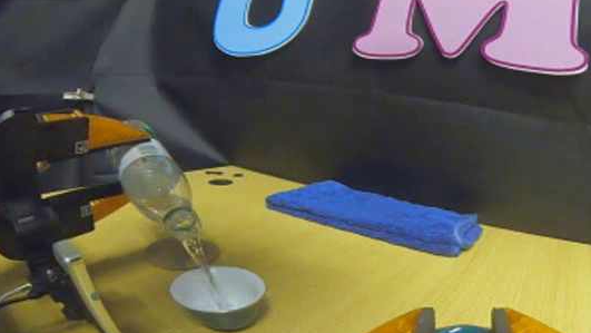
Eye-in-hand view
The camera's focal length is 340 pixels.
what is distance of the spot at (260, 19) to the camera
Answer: about 68.1 centimetres
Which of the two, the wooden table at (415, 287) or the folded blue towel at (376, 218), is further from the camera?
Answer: the folded blue towel
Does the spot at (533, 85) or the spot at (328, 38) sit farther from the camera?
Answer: the spot at (328, 38)
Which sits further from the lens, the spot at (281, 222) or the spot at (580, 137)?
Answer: the spot at (281, 222)
